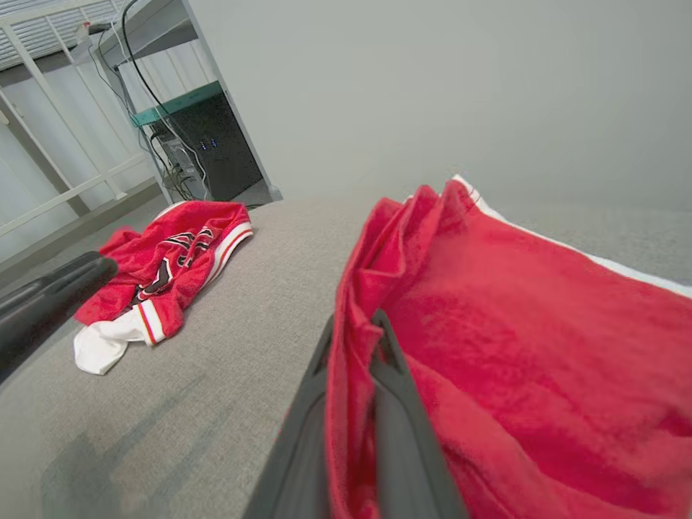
What's nearer the camera in this picture, the surface at 269,390 or the surface at 255,285? Answer in a sentence.
Of the surface at 269,390 and the surface at 255,285, the one in front from the camera's view is the surface at 269,390.
How far is the surface at 517,160 from where the picture was taken? A rough figure will do. Answer in a sentence.
The distance between the camera and the surface at 517,160 comes out to 599 mm.
How far away does the surface at 260,290 sit from the point where this was shot? A rough figure will do. Answer in a sentence.
From where the picture was taken, the surface at 260,290 is about 336 mm away.
Which would the camera see as farther away: the surface at 60,428 or the surface at 649,266? Answer in a sentence.
Between the surface at 60,428 and the surface at 649,266, the one lying at greater depth is the surface at 60,428.
how far apart the surface at 255,285 and the surface at 260,290
A rough figure will do. Answer in a sentence.
The actual distance between the surface at 255,285 and the surface at 260,290 is close to 16 mm.
What distance is the surface at 151,345 from the camera at? A rough figure will do. Answer in a sentence.
The distance from the camera to the surface at 151,345 is 316 mm.
Next, the distance between the surface at 269,390 and the surface at 649,266. A rough figure will do. Answer in a sentence.
The estimated distance from the surface at 649,266 to the surface at 269,390 is 259 mm.
